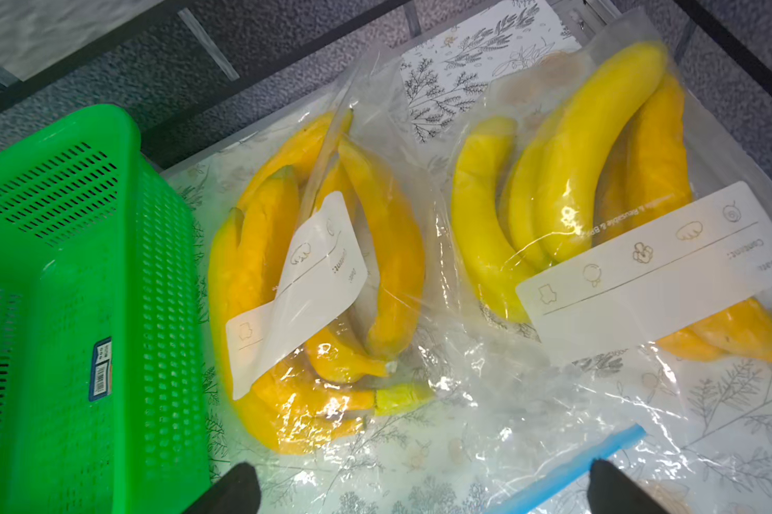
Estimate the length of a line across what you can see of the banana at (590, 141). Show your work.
Actual size: about 13.2 cm
Edges: (545, 249), (632, 45)
Size in the image = sqrt((632 - 545)^2 + (249 - 45)^2) = 222 px
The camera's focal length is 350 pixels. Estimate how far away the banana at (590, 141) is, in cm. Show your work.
Depth = focal length * actual size / size in the image = 350 * 13.2 / 222 = 20.8 cm
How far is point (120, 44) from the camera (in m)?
0.338
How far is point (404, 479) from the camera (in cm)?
24.4
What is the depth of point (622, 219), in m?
0.191
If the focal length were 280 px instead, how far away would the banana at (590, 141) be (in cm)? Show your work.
Depth = focal length * actual size / size in the image = 280 * 13.2 / 222 = 16.6 cm
